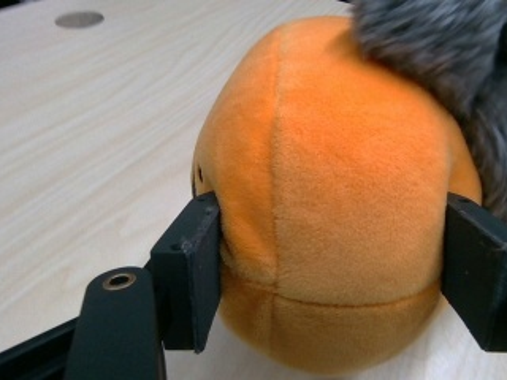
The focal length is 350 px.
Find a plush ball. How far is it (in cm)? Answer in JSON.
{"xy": [335, 214], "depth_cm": 7.7}
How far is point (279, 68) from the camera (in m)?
0.09
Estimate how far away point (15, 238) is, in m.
0.19
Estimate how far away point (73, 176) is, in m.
0.23
